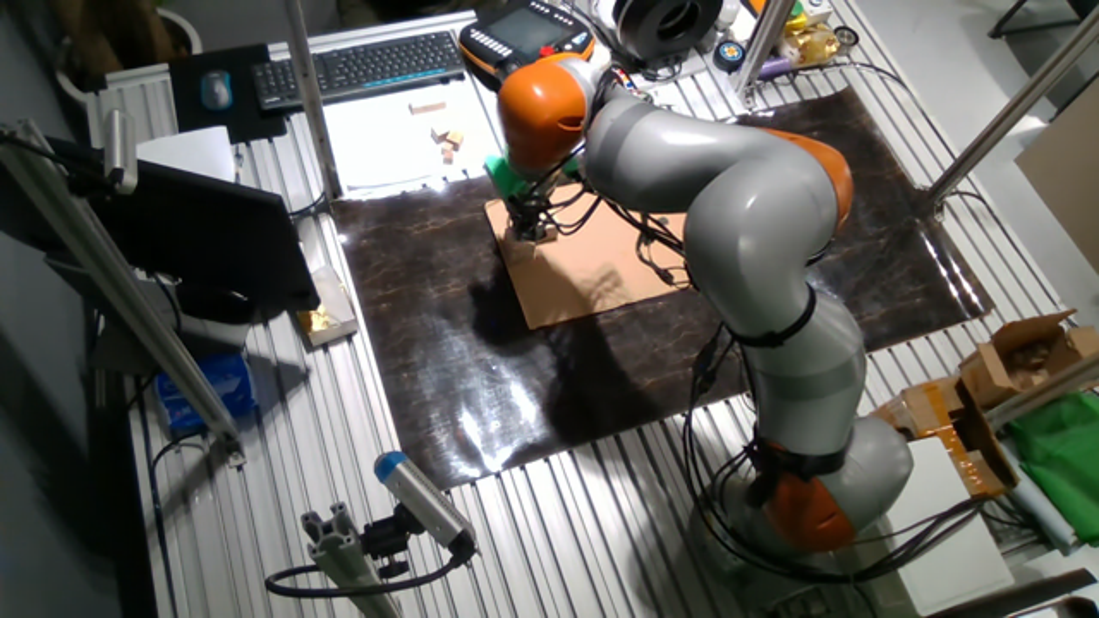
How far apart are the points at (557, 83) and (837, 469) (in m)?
0.610
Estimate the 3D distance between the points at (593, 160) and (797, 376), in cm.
36.1
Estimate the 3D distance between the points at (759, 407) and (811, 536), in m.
0.165
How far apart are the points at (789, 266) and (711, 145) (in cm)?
18.5
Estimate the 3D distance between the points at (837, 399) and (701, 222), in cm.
27.0
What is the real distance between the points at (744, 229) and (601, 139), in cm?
25.0
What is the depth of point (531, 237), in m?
1.359
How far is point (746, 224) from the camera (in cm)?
80.0
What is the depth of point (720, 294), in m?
0.845
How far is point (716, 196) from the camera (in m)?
0.831
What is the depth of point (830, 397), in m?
0.899
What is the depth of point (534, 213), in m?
1.327
